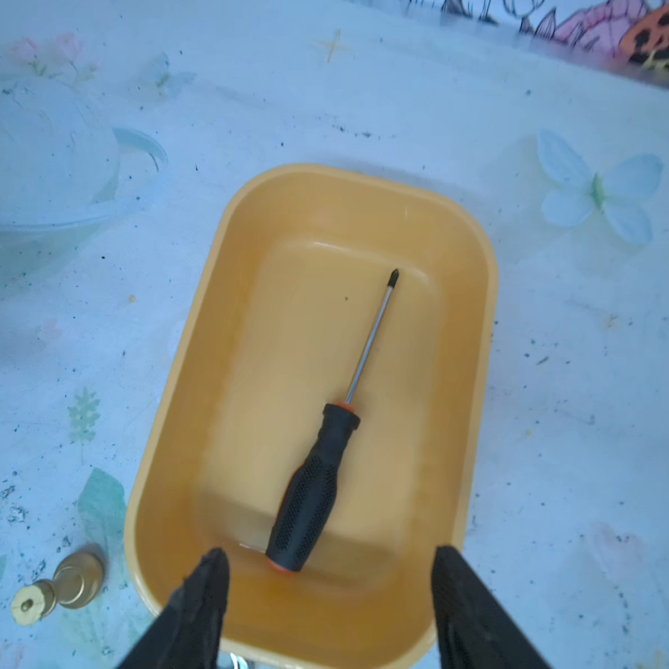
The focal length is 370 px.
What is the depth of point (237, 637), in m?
0.173
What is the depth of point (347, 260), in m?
0.278
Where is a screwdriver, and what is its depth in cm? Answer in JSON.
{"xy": [309, 498], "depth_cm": 21.9}
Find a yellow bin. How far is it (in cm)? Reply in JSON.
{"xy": [316, 228], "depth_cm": 27.4}
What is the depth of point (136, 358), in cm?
26.4
